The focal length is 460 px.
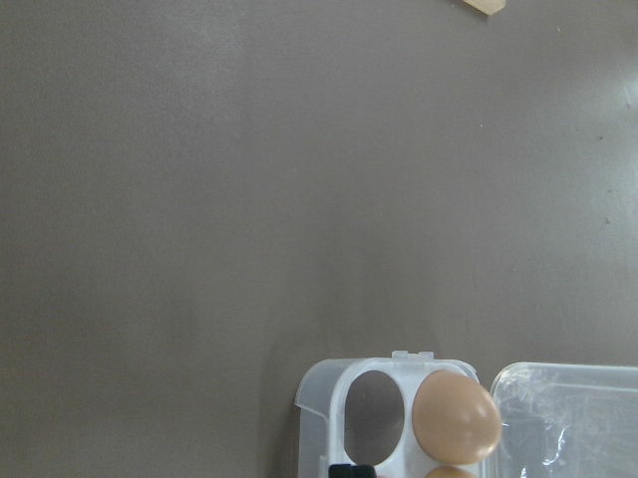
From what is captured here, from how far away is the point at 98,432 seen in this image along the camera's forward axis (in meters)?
0.17

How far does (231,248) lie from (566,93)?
1.327 ft

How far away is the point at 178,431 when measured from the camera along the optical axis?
19.1 cm

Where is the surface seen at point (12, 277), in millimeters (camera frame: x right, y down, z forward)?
(-110, 13, 166)

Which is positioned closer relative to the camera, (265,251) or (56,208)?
(56,208)

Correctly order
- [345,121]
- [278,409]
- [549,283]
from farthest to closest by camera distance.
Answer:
[549,283] → [345,121] → [278,409]

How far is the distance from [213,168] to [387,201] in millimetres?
114

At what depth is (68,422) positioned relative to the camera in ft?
0.55

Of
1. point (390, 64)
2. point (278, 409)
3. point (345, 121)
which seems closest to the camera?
point (278, 409)

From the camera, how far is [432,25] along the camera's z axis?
34.2 centimetres

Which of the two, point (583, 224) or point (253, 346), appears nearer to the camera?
point (253, 346)

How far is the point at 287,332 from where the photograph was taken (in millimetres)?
229

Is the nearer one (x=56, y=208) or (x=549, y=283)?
(x=56, y=208)

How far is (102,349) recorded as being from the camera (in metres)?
0.18

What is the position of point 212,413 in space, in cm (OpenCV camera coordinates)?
(-4.6, 7.4, 20.0)

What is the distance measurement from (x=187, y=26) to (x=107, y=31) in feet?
0.13

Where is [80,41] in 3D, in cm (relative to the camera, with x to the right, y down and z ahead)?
(-9.9, -8.3, 19.2)

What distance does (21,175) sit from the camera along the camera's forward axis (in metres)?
0.17

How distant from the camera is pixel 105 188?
189mm

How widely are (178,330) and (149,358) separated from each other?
16 millimetres

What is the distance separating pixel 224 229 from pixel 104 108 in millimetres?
72

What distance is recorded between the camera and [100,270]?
18.3 centimetres

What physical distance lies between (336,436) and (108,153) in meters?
0.15
